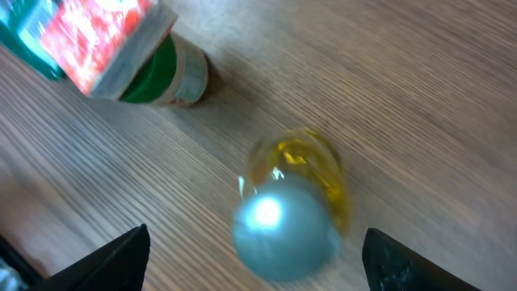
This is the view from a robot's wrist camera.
1. How far should the fingers shift up or down, in the wrist frame, to be in line with the carton @ <102, 42> (cm)? Use signs: + is up.
+6.3
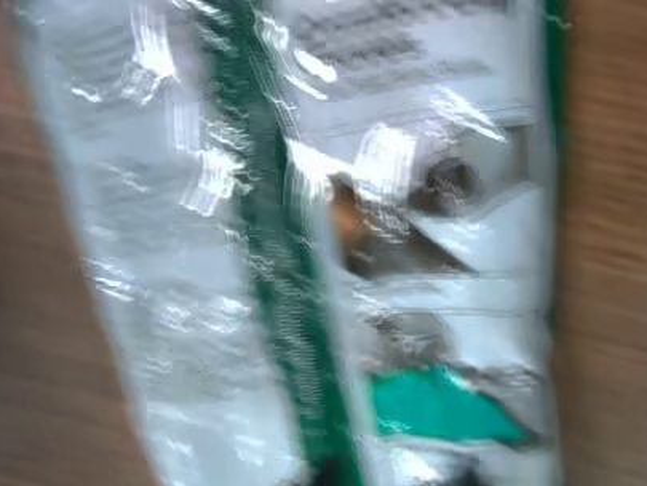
2. How far should the fingers shift up or down, in the wrist frame, to be in line with the packet @ <291, 240> (cm)? Positive means up.
+2.1
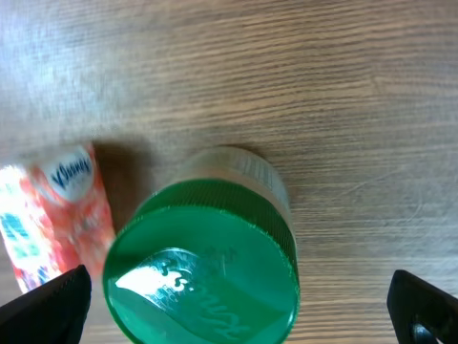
3. How far should the fingers shift up or down, in the wrist frame, to be in line with the jar (cm)? Count up as positive.
+0.8
